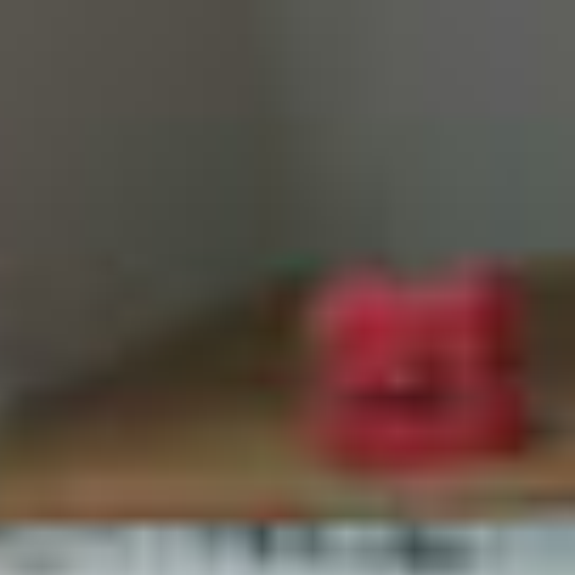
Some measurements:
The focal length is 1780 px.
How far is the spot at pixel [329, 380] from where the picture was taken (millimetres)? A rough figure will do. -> 345 mm
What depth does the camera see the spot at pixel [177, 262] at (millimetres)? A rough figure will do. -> 538 mm
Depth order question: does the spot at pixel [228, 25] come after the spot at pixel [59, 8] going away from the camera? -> yes
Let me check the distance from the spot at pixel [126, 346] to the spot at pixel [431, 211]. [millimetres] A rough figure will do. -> 159 mm
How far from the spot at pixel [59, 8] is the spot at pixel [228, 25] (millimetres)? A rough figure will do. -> 111 mm
